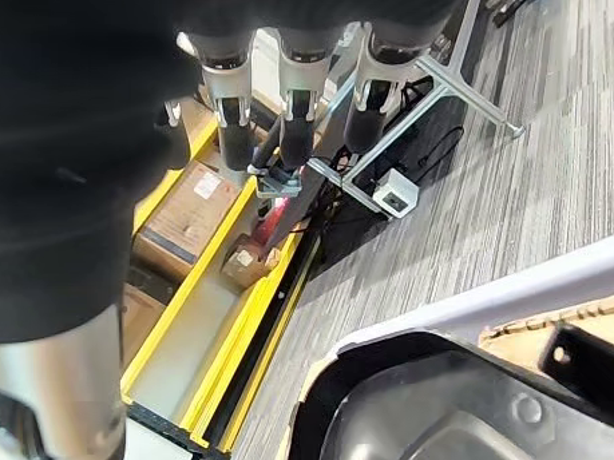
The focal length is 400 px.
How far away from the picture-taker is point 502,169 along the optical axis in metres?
1.174

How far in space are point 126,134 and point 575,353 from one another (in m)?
0.103

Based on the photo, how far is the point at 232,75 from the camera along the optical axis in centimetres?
12.9

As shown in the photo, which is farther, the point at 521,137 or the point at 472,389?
the point at 521,137

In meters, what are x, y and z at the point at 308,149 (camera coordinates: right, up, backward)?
(0.000, 0.034, -0.167)

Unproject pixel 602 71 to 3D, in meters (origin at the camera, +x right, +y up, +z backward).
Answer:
(0.716, 0.388, -1.047)

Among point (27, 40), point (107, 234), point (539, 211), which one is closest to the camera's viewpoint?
point (27, 40)

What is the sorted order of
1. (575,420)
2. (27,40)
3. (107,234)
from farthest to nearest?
(575,420) → (107,234) → (27,40)

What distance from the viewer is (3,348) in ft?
0.211

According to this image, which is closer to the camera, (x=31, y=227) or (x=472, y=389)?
(x=31, y=227)

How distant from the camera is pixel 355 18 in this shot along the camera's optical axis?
68 millimetres

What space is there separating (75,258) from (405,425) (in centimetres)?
20.2

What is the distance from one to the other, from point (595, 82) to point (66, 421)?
50.81 inches

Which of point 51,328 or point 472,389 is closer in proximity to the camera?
point 51,328

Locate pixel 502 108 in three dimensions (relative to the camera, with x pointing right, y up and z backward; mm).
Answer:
(632, 397, -1382)

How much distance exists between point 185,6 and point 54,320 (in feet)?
0.179

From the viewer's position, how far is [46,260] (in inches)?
2.28

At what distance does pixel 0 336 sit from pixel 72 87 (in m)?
0.046

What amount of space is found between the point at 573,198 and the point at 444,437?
0.939 m

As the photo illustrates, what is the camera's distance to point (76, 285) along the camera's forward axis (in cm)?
6.5

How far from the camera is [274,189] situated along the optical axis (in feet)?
0.595

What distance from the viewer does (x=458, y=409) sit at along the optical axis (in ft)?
0.517

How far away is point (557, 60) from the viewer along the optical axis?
1.238 m
